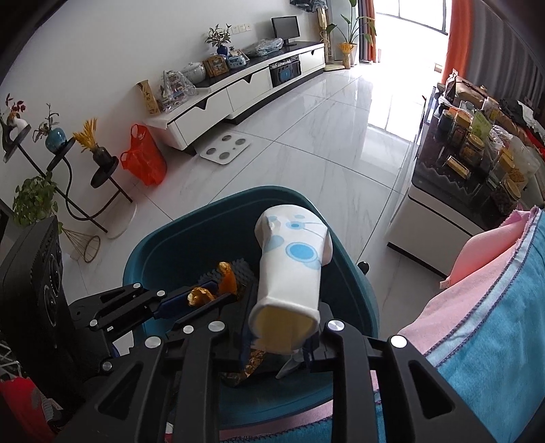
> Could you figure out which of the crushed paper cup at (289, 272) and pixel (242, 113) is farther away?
pixel (242, 113)
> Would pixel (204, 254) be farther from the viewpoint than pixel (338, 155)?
no
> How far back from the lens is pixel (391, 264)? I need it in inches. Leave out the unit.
31
